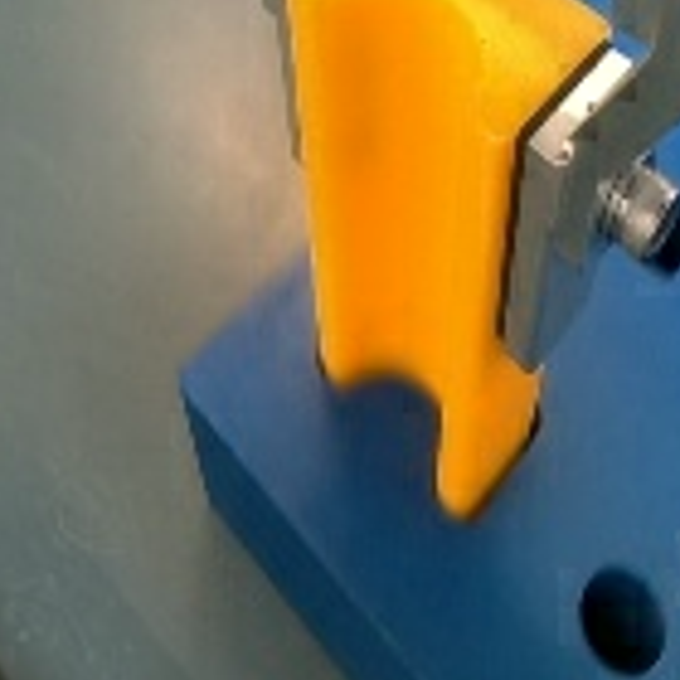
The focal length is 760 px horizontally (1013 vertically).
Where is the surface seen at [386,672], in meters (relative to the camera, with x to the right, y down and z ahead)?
(0.011, 0.058, 0.173)

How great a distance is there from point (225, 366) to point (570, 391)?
0.286ft

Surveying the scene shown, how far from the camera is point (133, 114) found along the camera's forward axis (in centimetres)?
30.9

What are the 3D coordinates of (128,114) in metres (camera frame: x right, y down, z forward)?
(-0.084, -0.067, 0.309)

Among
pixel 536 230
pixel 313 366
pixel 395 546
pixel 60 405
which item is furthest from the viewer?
pixel 60 405

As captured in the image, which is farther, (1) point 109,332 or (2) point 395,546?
(1) point 109,332

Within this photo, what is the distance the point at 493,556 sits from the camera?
16.9cm

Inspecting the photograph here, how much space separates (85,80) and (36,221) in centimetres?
5.8

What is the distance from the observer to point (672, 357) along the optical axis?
7.52 inches

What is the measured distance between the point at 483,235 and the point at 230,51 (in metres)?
0.226

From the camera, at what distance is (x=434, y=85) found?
0.138m

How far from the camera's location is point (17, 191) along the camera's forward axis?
292 mm

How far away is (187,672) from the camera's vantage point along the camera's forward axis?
210 millimetres

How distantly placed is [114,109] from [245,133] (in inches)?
2.14

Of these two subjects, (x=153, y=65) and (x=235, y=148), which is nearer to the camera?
(x=235, y=148)

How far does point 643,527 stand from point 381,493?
2.41 inches

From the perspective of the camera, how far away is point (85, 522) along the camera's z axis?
231 mm

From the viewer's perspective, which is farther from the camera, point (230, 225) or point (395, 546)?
point (230, 225)

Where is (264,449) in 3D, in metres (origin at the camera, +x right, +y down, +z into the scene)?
(-0.018, 0.020, 0.183)

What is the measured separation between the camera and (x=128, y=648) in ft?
0.701

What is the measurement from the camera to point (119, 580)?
223 mm

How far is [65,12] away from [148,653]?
22.2 cm

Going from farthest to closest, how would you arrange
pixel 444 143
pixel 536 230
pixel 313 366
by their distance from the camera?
pixel 313 366, pixel 444 143, pixel 536 230
